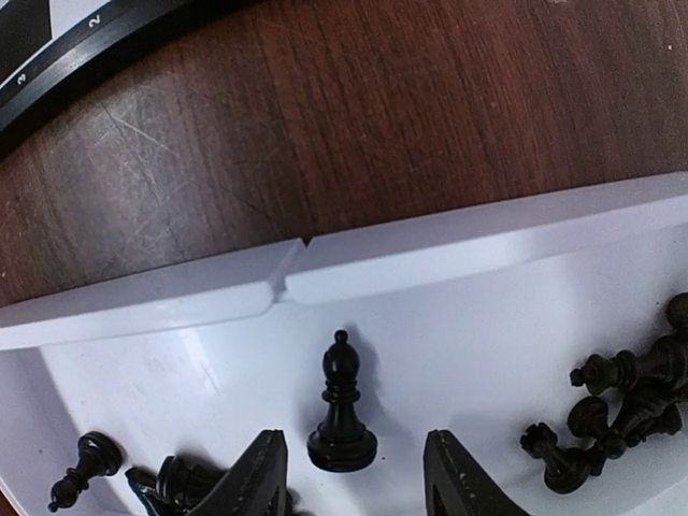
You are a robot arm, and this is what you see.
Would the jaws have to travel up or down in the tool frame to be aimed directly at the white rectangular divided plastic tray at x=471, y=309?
Up.
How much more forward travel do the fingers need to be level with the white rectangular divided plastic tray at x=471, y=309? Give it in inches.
0.7 in forward.
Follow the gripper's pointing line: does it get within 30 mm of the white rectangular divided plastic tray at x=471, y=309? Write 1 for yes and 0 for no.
0
